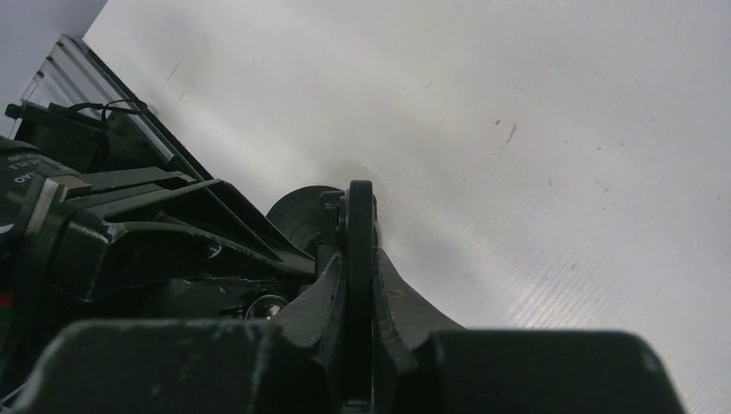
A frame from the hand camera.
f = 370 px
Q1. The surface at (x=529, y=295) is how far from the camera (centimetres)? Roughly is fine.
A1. 31

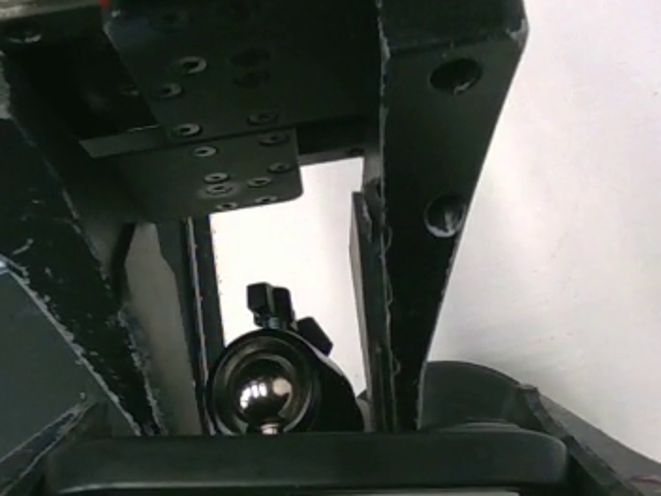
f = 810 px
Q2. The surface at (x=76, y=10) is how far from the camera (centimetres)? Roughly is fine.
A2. 12

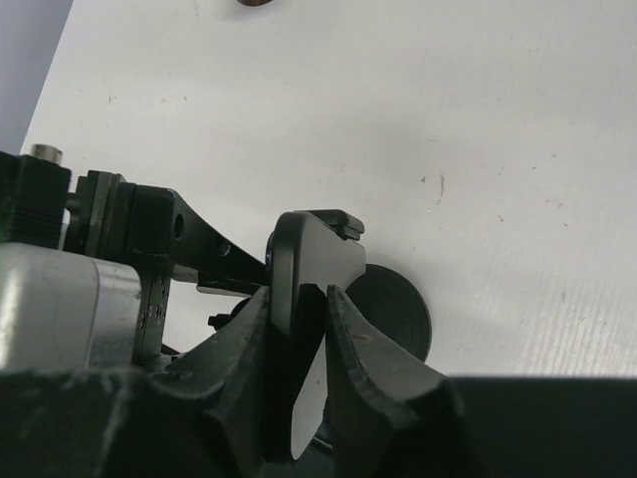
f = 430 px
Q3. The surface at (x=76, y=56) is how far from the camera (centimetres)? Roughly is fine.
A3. 60

